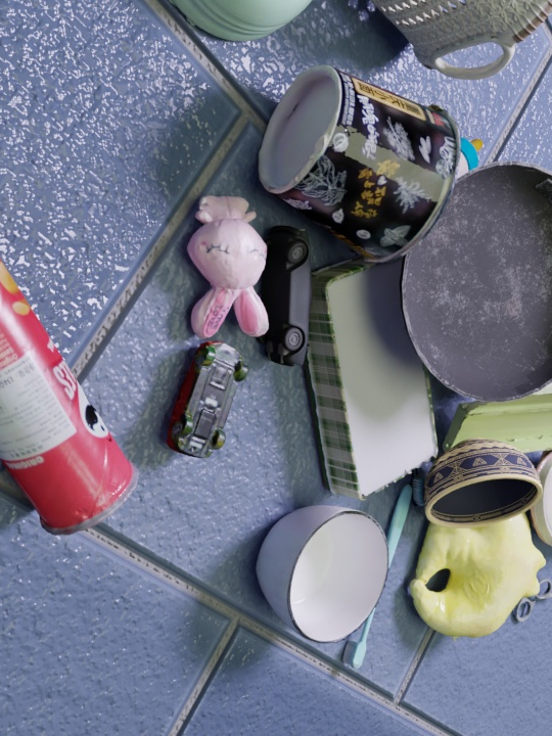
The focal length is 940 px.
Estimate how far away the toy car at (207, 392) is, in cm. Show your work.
Edges: (225, 343), (187, 455)
Physical size: about 9.1 cm
Size in the image = sqrt((225 - 187)^2 + (455 - 343)^2) = 118 px
Depth = focal length * physical size / size in the image = 940 * 9.1 / 118 = 72.5 cm
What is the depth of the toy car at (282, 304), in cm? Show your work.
Edges: (284, 225), (284, 364)
Physical size: about 11.2 cm
Size in the image = 364 - 225 = 139 px
Depth = focal length * physical size / size in the image = 940 * 11.2 / 139 = 75.7 cm
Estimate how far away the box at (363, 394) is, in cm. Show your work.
Edges: (351, 260), (387, 487)
Physical size: about 20.4 cm
Size in the image = sqrt((387 - 351)^2 + (487 - 260)^2) = 230 px
Depth = focal length * physical size / size in the image = 940 * 20.4 / 230 = 83.4 cm
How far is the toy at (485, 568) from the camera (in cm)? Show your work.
Edges: (408, 584), (539, 584)
Physical size: about 13.6 cm
Size in the image = 539 - 408 = 131 px
Depth = focal length * physical size / size in the image = 940 * 13.6 / 131 = 97.6 cm
